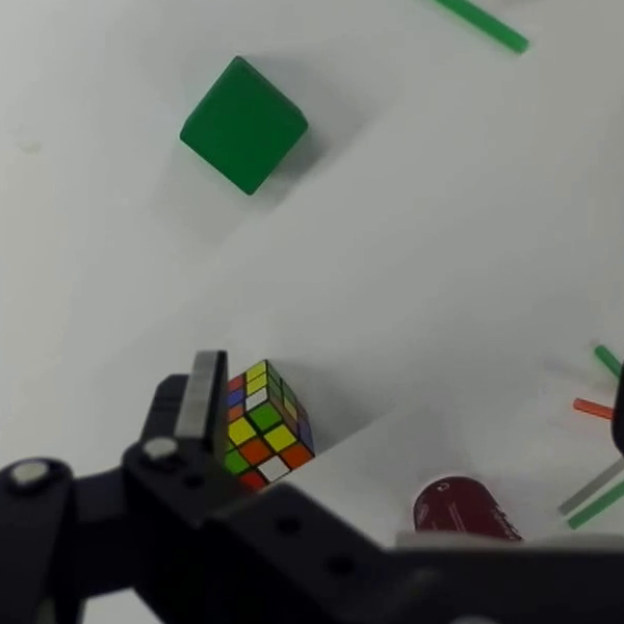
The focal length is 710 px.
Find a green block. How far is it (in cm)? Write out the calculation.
Position in the image: (243, 127)
Opposite edges: (205, 94), (282, 157)
Size in the image = √((282 − 205)² + (157 − 94)²) = 99 px
True size ≈ 5.1 cm
Distance = focal length × true size / size in the image = 710 × 5.1 / 99 = 36.6 cm
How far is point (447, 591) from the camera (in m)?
0.077
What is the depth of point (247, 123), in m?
0.369
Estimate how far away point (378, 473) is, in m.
0.515
